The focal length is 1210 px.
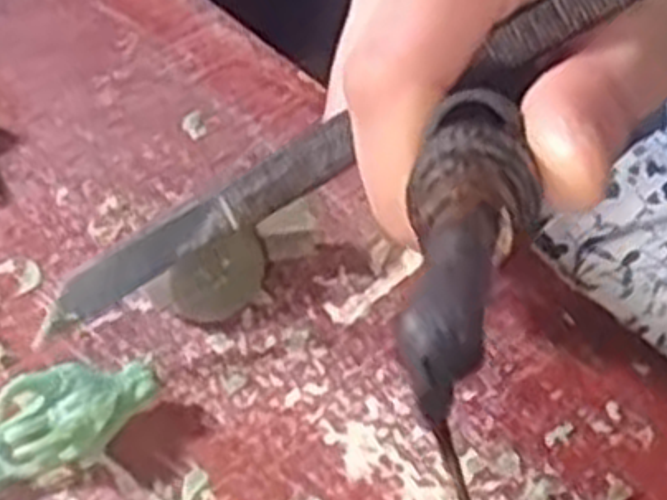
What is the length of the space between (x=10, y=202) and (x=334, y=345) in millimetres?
77

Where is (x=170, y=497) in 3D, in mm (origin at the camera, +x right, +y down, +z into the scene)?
(-27, 41, 204)

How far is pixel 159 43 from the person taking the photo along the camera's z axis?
0.29 metres

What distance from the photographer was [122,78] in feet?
0.91

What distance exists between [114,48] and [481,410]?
0.13m

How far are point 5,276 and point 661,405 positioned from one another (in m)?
0.13

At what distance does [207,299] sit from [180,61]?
78mm

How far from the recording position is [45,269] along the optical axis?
9.38 inches

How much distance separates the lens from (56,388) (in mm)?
204

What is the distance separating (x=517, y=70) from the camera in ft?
0.70

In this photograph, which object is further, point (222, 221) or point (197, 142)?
point (197, 142)

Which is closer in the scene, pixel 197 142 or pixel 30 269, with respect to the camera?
pixel 30 269

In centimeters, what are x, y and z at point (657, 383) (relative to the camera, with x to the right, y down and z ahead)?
(5.9, 2.4, 21.6)

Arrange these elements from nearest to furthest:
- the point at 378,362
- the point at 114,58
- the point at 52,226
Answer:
the point at 378,362 < the point at 52,226 < the point at 114,58

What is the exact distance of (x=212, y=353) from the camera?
8.83 inches

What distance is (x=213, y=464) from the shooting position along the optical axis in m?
0.21

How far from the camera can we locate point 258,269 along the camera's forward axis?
229mm

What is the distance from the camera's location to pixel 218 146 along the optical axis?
10.31 inches

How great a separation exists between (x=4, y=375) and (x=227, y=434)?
0.04m

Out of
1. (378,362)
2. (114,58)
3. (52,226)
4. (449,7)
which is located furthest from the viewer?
(114,58)

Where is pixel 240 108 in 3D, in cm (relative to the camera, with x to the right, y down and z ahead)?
(-2.1, -3.1, 27.0)

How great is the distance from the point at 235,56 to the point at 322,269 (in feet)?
0.23
